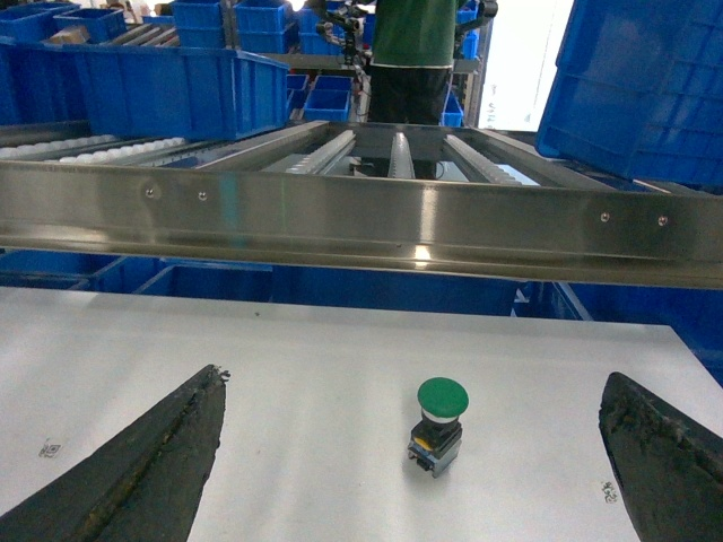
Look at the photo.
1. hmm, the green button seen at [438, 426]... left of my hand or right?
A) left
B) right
B
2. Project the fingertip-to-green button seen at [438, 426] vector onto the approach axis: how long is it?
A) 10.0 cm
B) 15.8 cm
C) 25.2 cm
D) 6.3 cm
B
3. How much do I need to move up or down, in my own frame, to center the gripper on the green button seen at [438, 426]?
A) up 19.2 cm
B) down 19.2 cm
B
